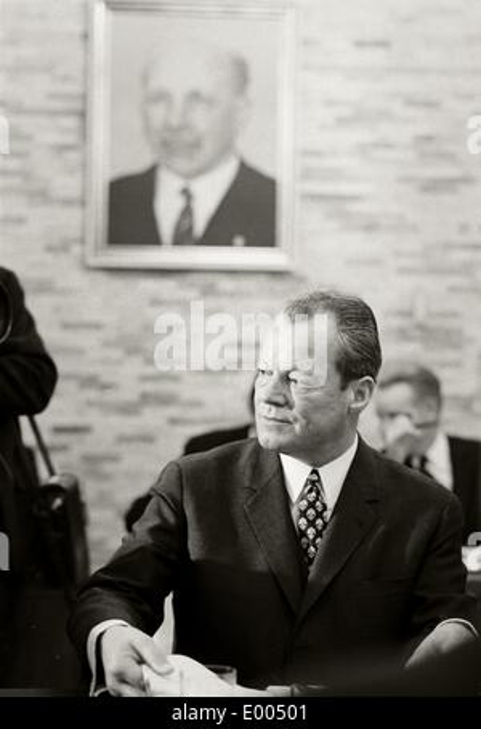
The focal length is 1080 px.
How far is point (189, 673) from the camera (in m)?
1.286
